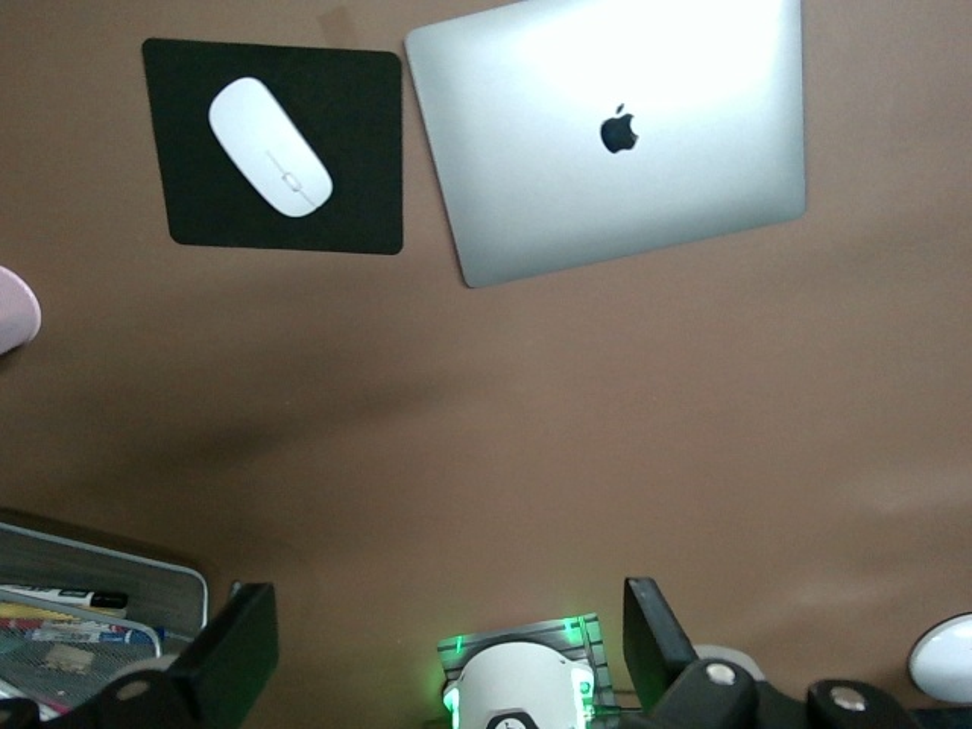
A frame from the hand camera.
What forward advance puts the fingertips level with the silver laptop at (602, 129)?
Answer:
337 mm.
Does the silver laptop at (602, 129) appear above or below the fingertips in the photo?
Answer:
Above.
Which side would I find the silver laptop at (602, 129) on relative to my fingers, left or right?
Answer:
right
